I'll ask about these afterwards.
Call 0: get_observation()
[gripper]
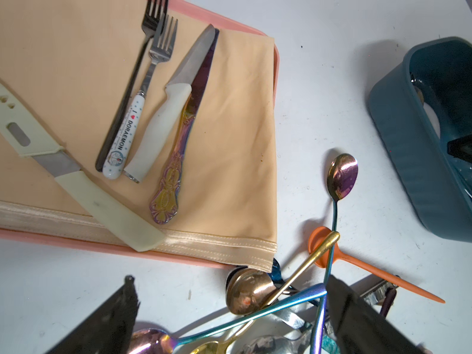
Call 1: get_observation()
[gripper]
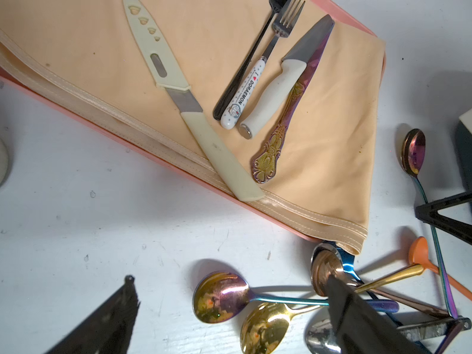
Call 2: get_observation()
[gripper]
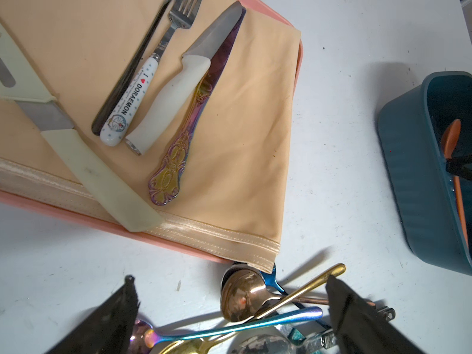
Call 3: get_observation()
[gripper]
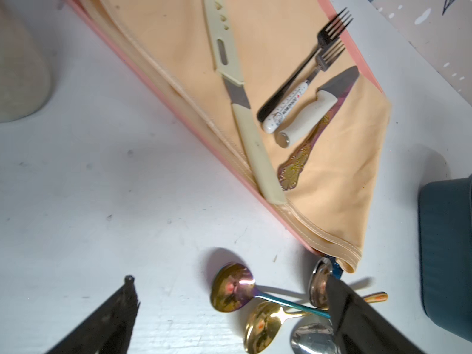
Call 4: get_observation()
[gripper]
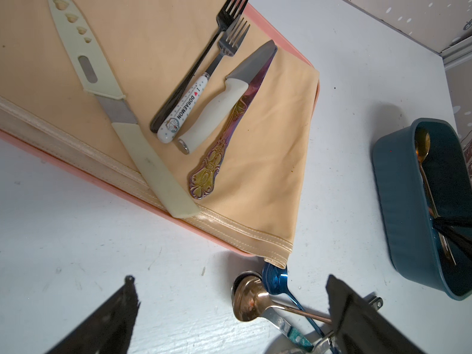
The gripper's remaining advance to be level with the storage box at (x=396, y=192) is 7.6 in.
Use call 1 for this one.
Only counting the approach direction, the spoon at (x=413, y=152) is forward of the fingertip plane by 7.0 in.
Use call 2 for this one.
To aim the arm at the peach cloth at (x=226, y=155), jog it 0.2 in left and 0.5 in up.
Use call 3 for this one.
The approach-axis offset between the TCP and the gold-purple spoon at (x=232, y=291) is 1.8 in.
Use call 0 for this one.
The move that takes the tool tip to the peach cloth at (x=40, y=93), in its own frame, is 7.2 in left, 2.6 in up and 5.6 in forward.
